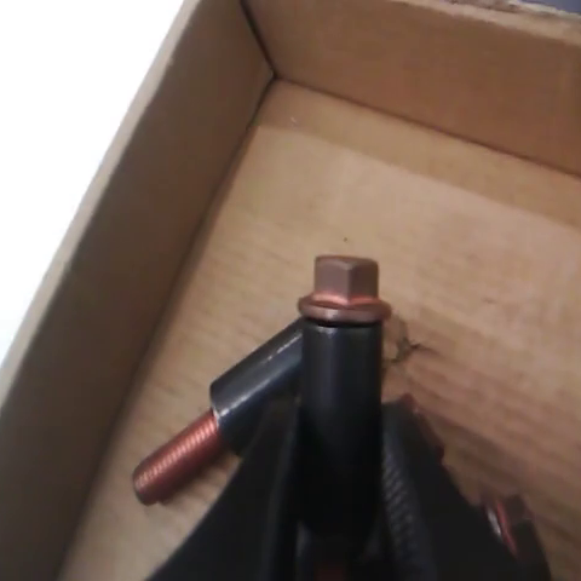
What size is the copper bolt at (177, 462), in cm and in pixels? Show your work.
Physical size ≈ 2.9 cm
Edges: (136, 494), (217, 432)
Size in pixels = √((217 − 136)² + (494 − 432)²) = 102 px
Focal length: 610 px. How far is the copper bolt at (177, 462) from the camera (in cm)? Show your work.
Depth = focal length × physical size / size in pixels = 610 × 2.9 / 102 = 17.3 cm
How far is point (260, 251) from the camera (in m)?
0.21
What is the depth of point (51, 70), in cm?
24.4
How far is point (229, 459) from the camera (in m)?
0.19
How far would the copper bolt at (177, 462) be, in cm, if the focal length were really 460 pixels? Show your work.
Depth = focal length × physical size / size in pixels = 460 × 2.9 / 102 = 13.1 cm
